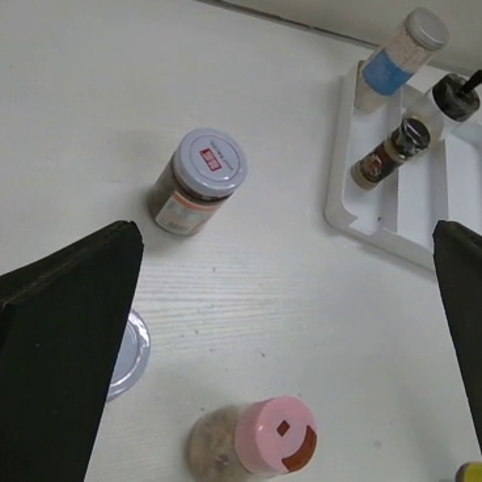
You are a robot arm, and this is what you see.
camera depth of the pink-lidded bottle seen at (266,439): 13in
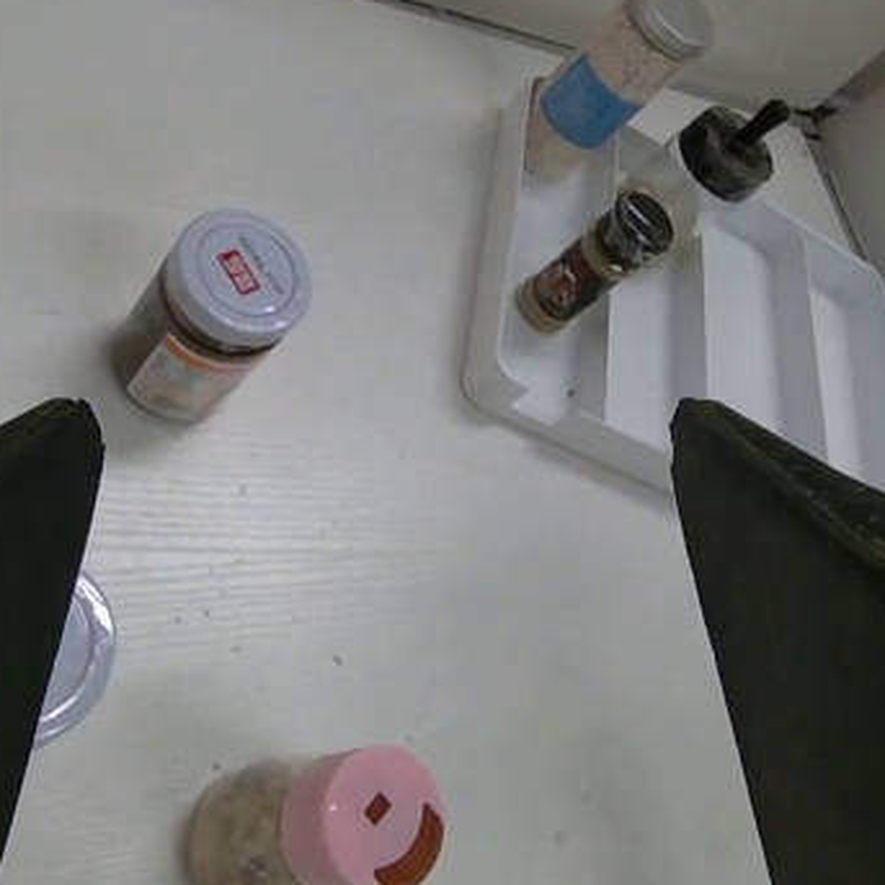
camera depth of the pink-lidded bottle seen at (339,829): 13in
